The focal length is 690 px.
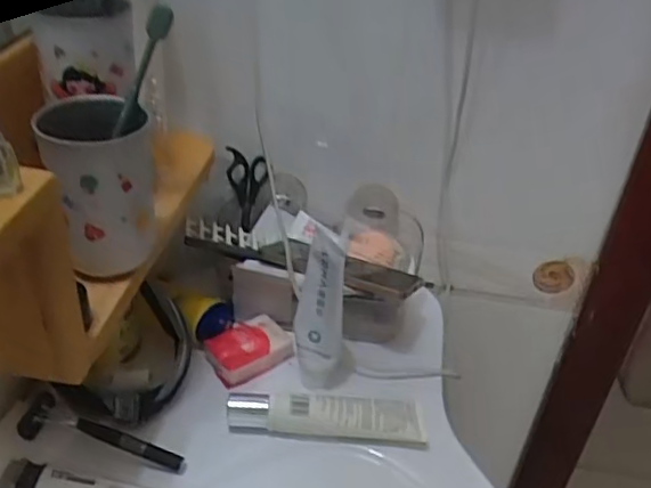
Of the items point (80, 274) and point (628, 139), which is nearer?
point (80, 274)

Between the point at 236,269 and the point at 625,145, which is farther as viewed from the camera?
the point at 625,145

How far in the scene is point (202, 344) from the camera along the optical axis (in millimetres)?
702

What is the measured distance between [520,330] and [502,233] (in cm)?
19.6

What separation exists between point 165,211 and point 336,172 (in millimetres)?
497

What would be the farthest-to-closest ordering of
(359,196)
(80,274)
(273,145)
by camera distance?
(273,145) > (359,196) > (80,274)

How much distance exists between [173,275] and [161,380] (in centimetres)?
13.0

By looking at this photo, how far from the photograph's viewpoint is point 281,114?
923 millimetres

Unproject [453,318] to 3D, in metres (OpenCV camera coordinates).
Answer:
(0.164, 0.096, 0.880)

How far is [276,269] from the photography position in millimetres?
702

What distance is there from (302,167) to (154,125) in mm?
478

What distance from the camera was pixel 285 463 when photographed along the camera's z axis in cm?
61.1

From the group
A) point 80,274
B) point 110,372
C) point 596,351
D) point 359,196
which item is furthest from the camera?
point 596,351

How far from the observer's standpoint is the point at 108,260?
0.49 meters

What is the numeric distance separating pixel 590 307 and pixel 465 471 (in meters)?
0.30

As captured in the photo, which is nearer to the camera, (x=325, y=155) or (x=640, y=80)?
(x=640, y=80)

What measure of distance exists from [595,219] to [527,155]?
0.871ft

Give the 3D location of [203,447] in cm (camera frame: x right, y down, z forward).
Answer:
(-10.9, 18.2, 61.3)

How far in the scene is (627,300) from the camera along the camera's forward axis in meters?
0.81

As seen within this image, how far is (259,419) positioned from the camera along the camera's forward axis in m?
0.63

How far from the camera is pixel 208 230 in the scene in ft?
2.40

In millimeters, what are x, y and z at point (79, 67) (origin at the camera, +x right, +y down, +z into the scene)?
(-181, -130, 505)

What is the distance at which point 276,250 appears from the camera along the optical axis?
0.75 meters
